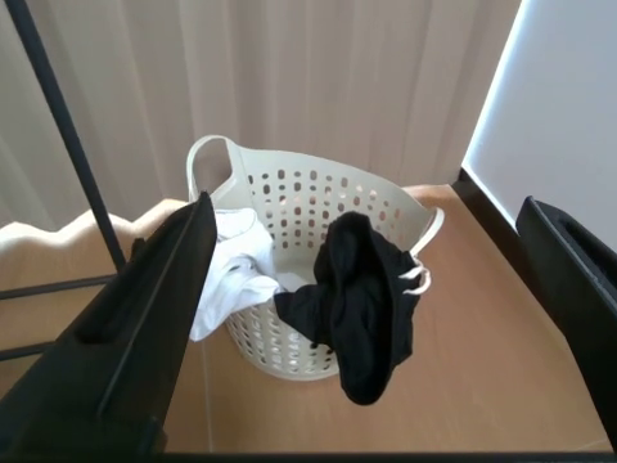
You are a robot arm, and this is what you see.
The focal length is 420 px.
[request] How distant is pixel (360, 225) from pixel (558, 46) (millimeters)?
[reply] 694
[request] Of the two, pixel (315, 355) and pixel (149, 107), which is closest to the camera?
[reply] pixel (315, 355)
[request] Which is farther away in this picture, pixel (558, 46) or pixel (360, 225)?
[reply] pixel (558, 46)
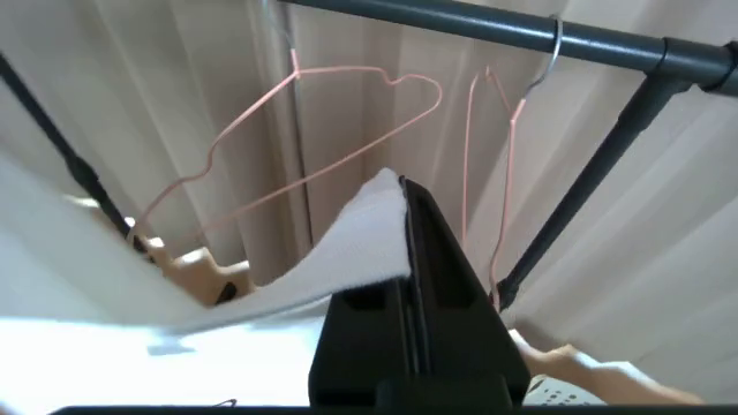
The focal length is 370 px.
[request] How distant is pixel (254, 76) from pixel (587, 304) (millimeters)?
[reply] 993
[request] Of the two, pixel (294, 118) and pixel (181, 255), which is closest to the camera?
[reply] pixel (294, 118)
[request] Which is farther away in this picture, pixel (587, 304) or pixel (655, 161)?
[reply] pixel (587, 304)
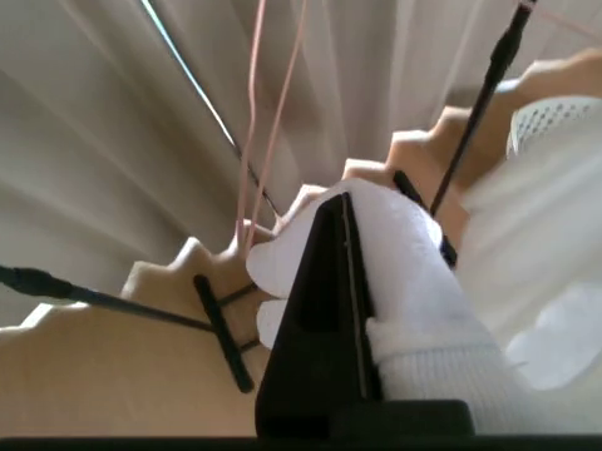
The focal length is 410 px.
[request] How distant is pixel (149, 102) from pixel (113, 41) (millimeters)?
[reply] 159
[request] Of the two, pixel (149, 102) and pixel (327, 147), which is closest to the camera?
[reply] pixel (149, 102)
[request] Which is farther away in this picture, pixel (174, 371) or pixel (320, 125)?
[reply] pixel (174, 371)
